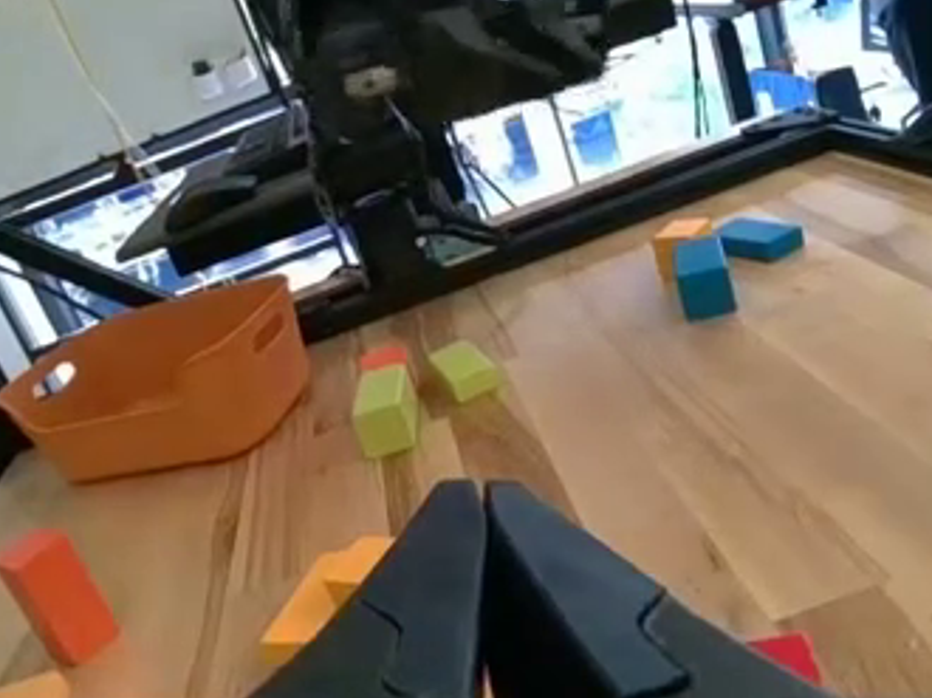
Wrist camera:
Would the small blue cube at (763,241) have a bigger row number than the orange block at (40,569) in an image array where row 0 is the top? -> No.
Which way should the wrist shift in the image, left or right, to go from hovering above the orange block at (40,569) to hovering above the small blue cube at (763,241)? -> Right.
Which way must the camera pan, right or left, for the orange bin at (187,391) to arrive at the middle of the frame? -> Left.
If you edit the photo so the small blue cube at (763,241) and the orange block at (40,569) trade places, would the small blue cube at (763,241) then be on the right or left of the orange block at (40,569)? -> Left.
